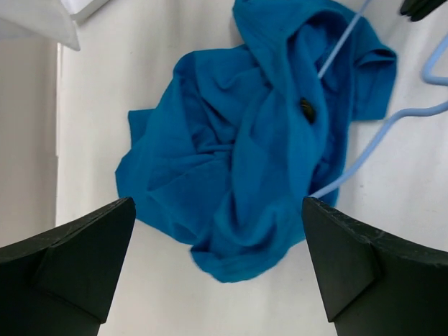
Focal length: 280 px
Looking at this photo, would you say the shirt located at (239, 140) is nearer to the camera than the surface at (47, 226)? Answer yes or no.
yes
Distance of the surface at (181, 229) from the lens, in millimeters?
363 mm
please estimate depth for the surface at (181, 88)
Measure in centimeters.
33.6 cm
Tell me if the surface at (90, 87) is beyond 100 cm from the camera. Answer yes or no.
no
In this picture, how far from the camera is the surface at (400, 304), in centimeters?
6.5 cm
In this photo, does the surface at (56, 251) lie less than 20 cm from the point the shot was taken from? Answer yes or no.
yes
